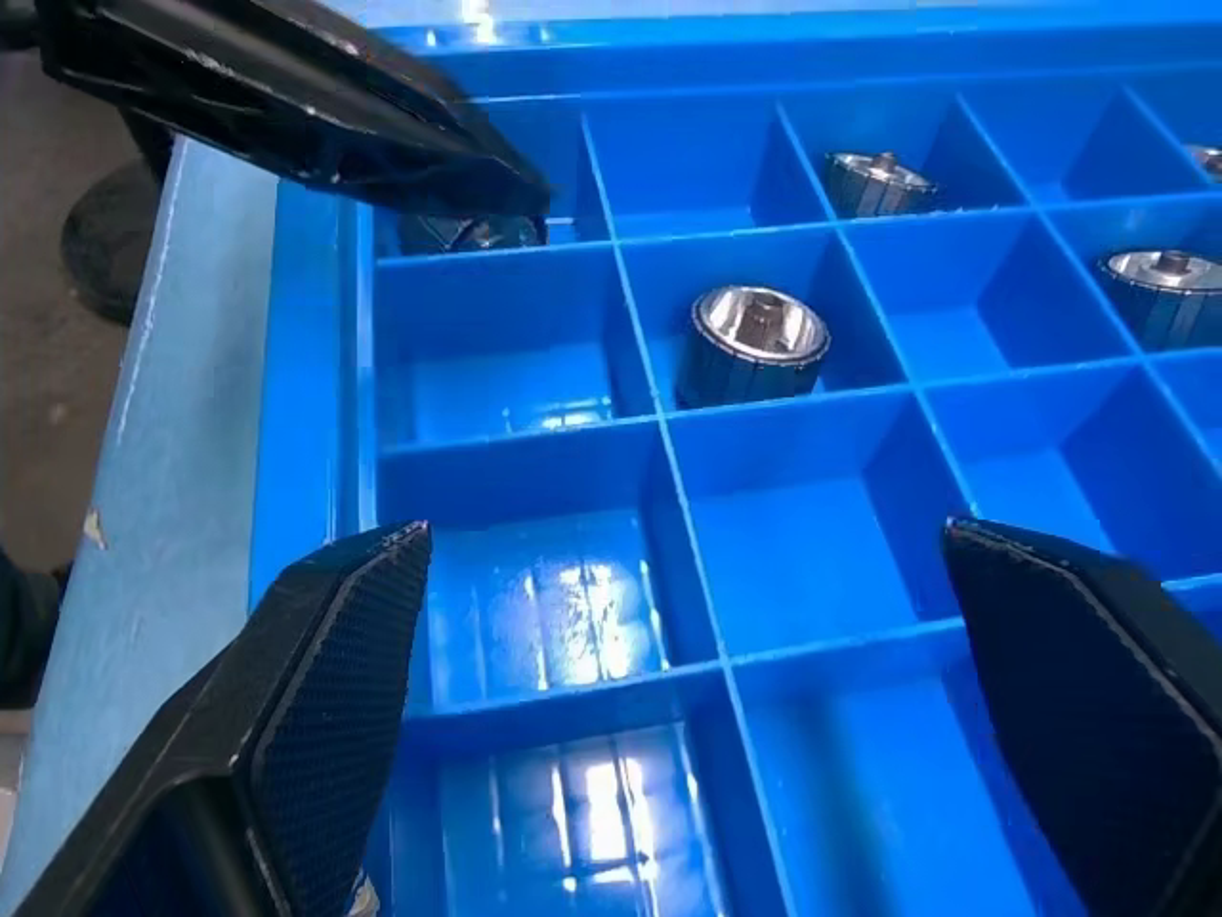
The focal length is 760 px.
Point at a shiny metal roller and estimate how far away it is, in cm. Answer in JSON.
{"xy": [757, 344], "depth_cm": 17.6}
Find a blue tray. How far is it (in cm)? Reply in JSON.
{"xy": [694, 698], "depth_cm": 12.7}
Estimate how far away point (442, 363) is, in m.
0.19
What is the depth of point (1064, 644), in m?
0.08
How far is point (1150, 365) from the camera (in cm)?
16.0
